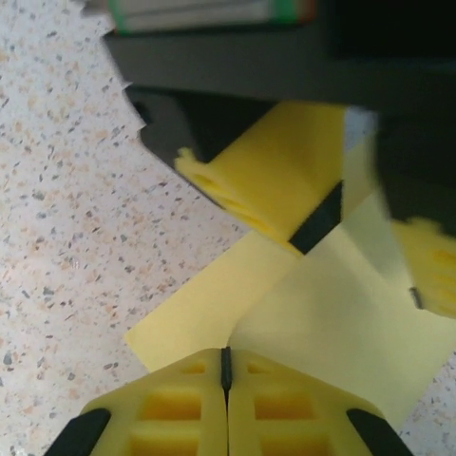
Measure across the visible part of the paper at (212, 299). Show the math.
Actual size ~ 2.4 cm
Endpoints: (194, 277), (234, 325)
Apparent size = sqrt((234 - 194)**2 + (325 - 277)**2) = 62 px
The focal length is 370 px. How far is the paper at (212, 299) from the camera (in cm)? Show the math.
Distance from the camera = focal length * actual size / apparent size = 370 * 2.4 / 62 = 14.3 cm
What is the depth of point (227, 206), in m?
0.111
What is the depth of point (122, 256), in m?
0.145
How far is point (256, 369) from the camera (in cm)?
7.9
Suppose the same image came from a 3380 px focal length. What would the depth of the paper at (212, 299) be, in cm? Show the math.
Distance from the camera = focal length * actual size / apparent size = 3380 * 2.4 / 62 = 130.8 cm
